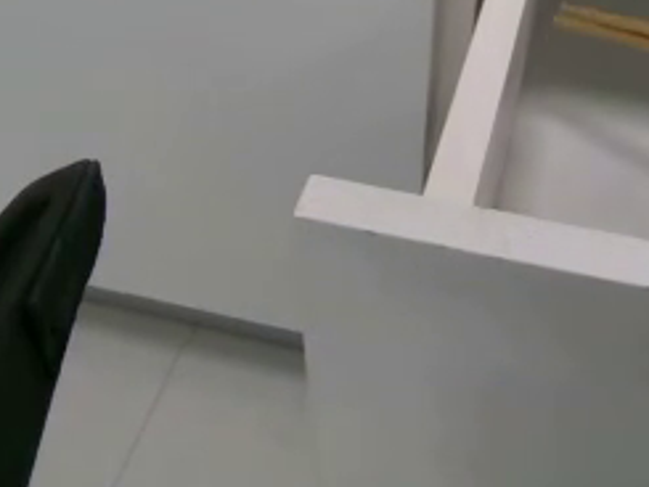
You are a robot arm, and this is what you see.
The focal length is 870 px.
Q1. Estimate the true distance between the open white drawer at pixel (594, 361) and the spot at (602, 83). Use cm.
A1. 32.4 cm

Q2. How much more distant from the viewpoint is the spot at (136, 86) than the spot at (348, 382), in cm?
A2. 25.9 cm

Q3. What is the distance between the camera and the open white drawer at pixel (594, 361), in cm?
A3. 25.4 cm

